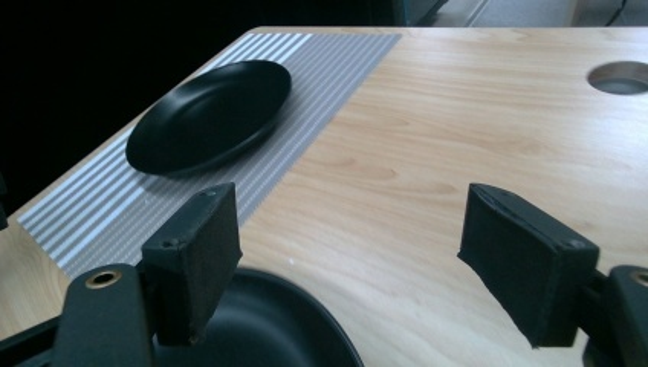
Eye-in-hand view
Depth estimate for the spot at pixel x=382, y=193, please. Looks like 267mm.
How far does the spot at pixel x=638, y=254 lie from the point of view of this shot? It's roughly 184mm from the lens.
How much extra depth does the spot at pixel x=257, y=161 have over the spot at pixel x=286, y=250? Just about 84mm.
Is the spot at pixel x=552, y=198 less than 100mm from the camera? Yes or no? No
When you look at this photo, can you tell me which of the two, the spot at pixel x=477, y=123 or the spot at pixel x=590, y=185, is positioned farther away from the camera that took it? Looks like the spot at pixel x=477, y=123.
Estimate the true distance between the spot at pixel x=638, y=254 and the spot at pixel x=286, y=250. Just about 218mm.
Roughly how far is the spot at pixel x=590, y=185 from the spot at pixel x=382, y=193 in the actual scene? About 138mm.
